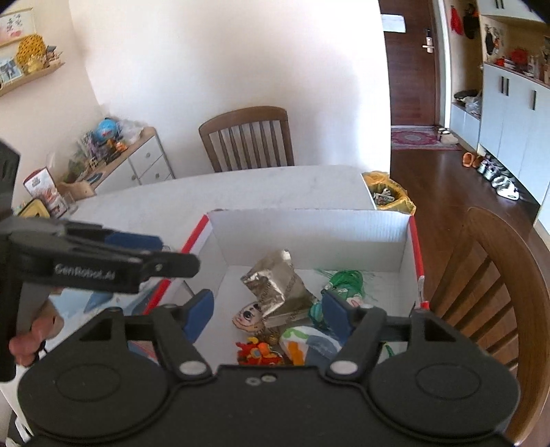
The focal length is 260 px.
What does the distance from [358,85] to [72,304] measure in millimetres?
1353

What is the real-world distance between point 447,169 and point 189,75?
208.8cm

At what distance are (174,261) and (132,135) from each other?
4.494 feet

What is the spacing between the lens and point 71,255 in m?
0.100

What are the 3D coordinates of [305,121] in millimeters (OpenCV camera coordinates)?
(179, -569, 1188)

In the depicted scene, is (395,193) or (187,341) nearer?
(187,341)

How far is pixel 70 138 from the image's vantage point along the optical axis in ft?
3.135

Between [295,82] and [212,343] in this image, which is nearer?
[212,343]

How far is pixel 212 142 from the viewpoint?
1236 millimetres

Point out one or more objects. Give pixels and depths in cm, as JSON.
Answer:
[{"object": "yellow bag", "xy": [388, 196], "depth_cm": 122.8}]

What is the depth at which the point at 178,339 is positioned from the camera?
0.070 meters

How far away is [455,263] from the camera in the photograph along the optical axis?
0.453 meters

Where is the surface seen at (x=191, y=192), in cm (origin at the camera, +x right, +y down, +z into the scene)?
(-20.8, -11.3, 64.8)

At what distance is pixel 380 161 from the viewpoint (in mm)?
1266

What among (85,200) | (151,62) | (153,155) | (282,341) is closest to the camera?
(282,341)

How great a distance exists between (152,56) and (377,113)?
120.0 centimetres

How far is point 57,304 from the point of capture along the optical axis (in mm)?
429

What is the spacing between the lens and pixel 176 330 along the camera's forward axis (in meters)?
0.075
